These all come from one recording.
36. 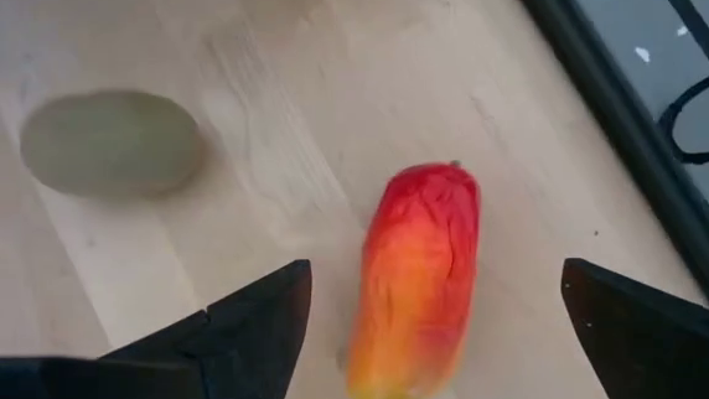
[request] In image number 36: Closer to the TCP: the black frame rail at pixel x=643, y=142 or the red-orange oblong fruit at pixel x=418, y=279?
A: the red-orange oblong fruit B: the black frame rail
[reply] A
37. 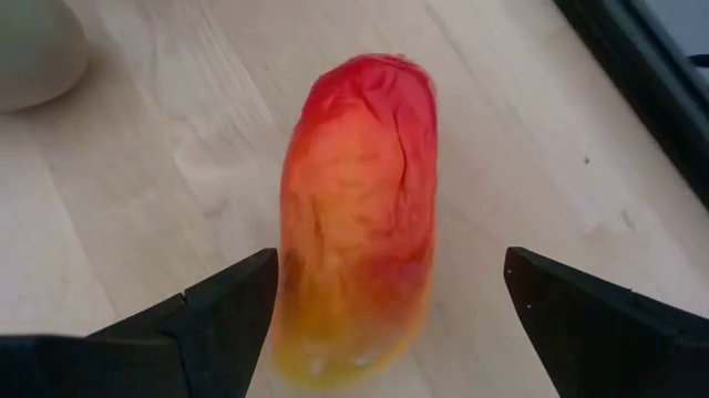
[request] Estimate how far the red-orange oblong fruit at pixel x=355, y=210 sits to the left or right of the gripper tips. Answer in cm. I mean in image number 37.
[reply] 1.1 cm left
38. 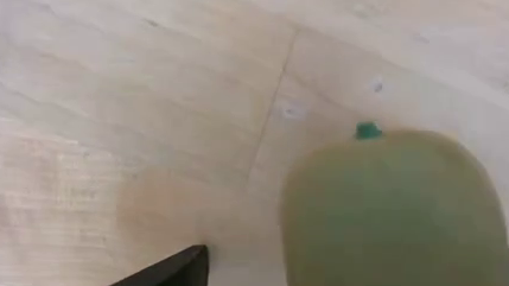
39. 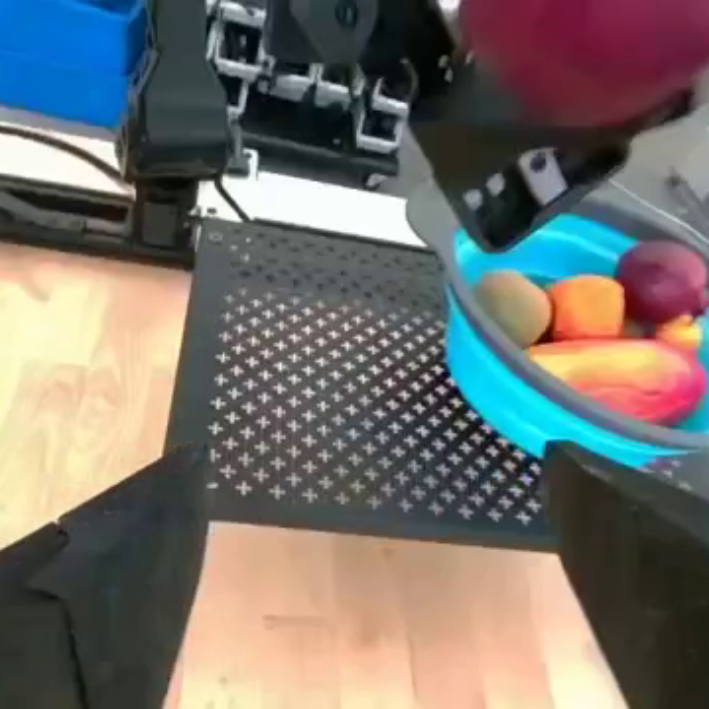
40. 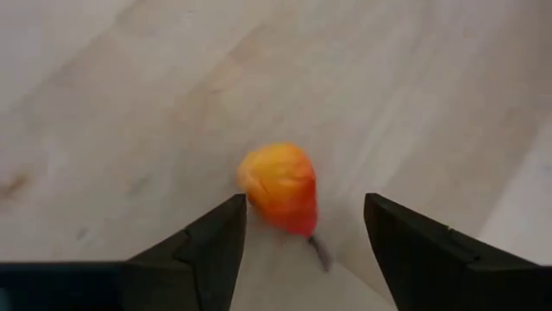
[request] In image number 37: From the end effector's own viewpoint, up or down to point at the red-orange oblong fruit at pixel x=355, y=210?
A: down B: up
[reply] B
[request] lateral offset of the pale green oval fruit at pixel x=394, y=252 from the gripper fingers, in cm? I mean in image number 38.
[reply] 0.7 cm right
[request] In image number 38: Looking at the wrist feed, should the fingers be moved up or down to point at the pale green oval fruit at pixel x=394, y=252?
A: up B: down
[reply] A
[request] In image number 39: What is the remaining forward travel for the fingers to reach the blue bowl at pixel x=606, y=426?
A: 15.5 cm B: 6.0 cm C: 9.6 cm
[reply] A
